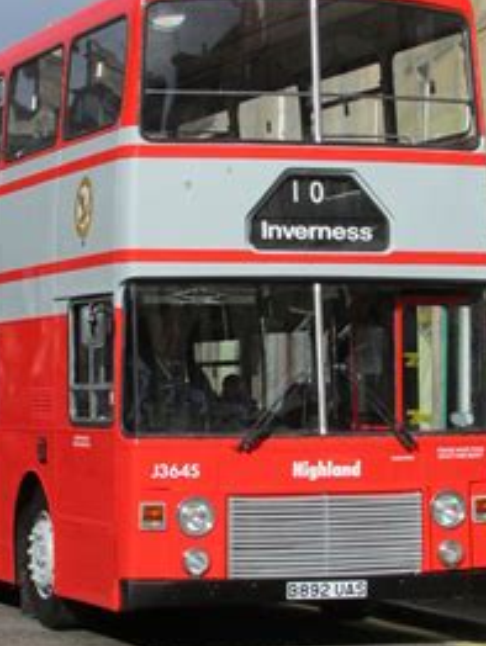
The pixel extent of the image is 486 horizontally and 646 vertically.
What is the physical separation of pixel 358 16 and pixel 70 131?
2.16 m

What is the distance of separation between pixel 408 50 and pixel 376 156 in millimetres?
1061

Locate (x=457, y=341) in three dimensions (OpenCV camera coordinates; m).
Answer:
(1.46, 0.13, 14.35)

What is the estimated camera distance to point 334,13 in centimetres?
1434

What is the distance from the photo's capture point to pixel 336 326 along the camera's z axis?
14.0 meters

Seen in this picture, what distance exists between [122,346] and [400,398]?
1.98 meters

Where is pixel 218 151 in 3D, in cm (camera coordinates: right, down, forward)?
(-16, -112, 1376)

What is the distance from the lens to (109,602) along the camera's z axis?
13.7 meters

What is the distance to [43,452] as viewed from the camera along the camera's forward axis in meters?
15.2

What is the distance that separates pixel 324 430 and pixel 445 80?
2.51 m

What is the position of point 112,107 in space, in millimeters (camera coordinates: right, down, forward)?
(-866, -1428, 13979)

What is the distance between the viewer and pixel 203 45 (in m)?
13.8

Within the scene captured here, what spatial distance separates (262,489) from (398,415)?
113 cm

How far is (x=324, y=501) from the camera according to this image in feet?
45.3

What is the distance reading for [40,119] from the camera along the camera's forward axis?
50.8ft

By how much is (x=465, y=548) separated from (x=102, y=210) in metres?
3.33

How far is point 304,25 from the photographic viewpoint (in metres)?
14.2

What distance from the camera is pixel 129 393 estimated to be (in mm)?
13562
